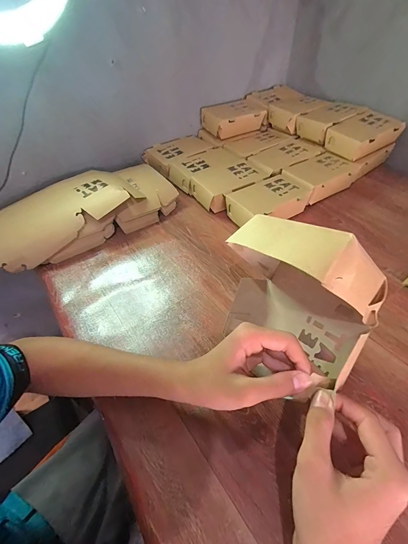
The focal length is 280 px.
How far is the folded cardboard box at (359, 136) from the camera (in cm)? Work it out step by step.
Edge pixels: (327, 151), (395, 118)
Physical size ≈ 17.1 cm
Size in the image = √((395 - 327)² + (151 - 118)²) = 76 px
Distance from the camera = focal length · physical size / size in the image = 280 · 17.1 / 76 = 63.0 cm
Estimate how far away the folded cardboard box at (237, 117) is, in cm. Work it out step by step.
Edge pixels: (201, 125), (267, 111)
Physical size ≈ 17.8 cm
Size in the image = √((267 - 201)² + (125 - 111)²) = 67 px
Distance from the camera = focal length · physical size / size in the image = 280 · 17.8 / 67 = 74.4 cm
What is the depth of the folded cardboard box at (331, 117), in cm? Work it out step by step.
Edge pixels: (296, 132), (368, 109)
Physical size ≈ 18.8 cm
Size in the image = √((368 - 296)² + (132 - 109)²) = 76 px
Distance from the camera = focal length · physical size / size in the image = 280 · 18.8 / 76 = 69.3 cm
